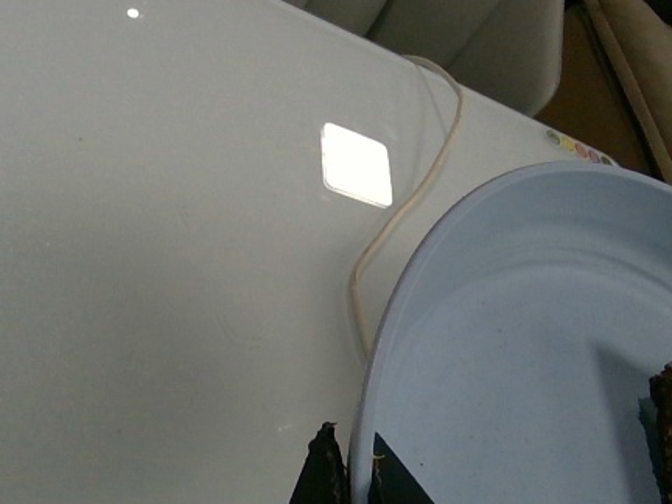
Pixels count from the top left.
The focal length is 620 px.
> Report the depth value at the plate at (509, 367). In cm, please.
14.3 centimetres
> I need to know which of the spot at pixel (100, 269) and the spot at pixel (111, 10) is farther from the camera.
The spot at pixel (111, 10)
> How far is the spot at pixel (83, 44) beyond the spot at pixel (567, 184) as seen from the camera? In cm, please.
32.8 centimetres
> What's the distance to the table at (56, 227) from the camera position? In cm, please.
38.7 centimetres
> Distance of the spot at pixel (167, 302) from the lens? In cm, please.
40.6 centimetres
> Find the distance between the spot at pixel (224, 451) and the camera. In cm, please.
37.6 centimetres
